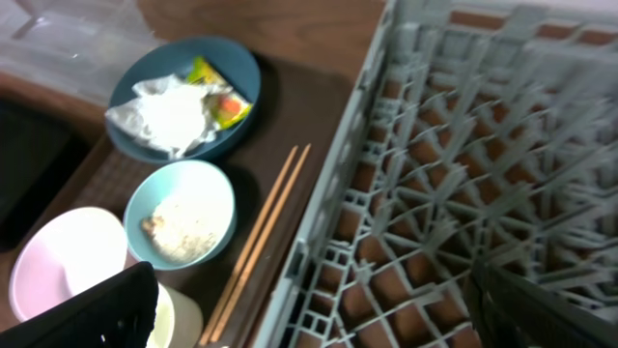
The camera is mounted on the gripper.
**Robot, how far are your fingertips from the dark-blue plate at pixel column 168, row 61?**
44.7 cm

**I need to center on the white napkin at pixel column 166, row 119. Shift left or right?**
left

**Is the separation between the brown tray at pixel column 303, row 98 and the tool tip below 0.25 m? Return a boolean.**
false

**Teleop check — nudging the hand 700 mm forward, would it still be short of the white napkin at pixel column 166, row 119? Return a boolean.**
false

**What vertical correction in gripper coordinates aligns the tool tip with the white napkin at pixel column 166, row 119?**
down by 3.4 cm

